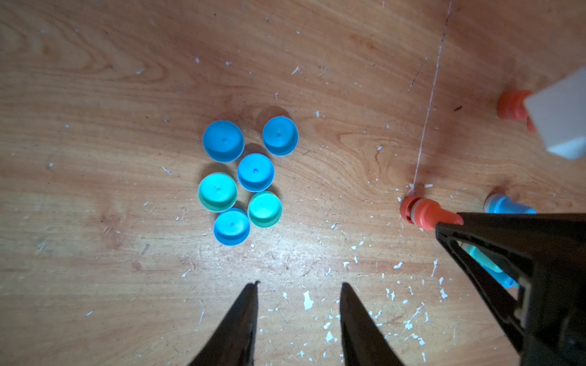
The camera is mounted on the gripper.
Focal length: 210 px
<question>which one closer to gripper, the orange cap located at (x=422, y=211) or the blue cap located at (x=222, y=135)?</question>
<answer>The blue cap, it's closer.</answer>
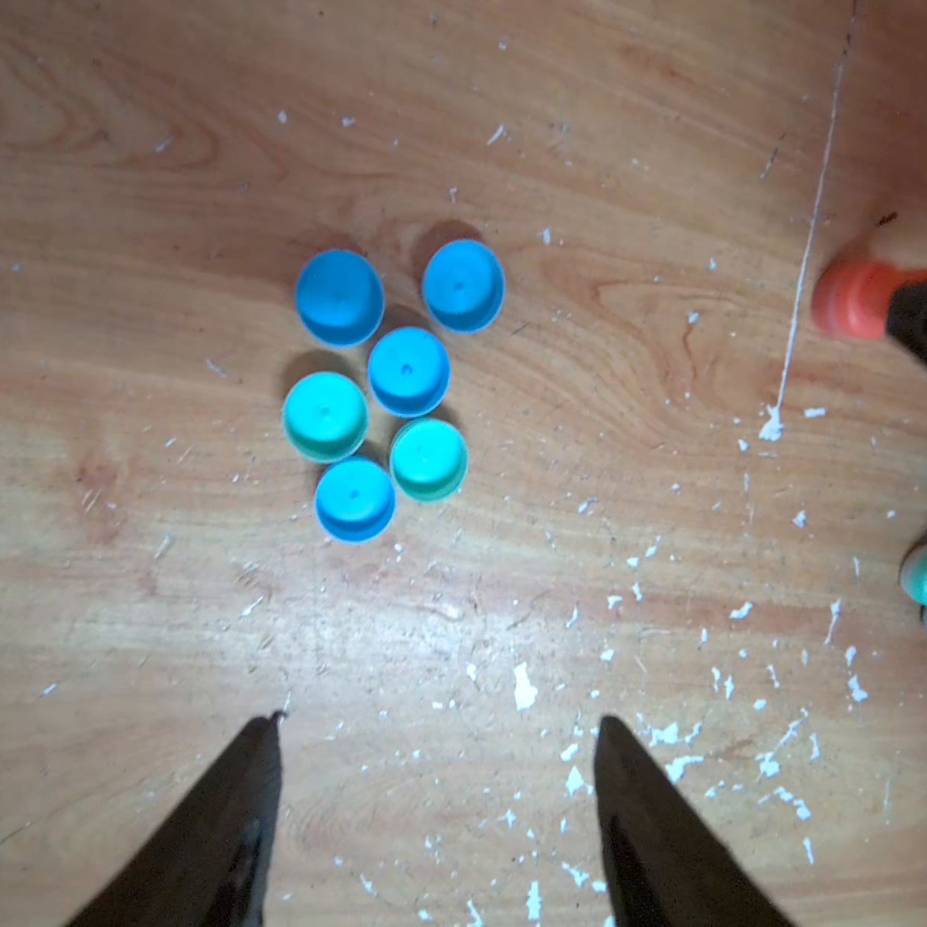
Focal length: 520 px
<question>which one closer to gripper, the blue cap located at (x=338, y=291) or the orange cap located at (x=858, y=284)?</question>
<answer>The blue cap, it's closer.</answer>
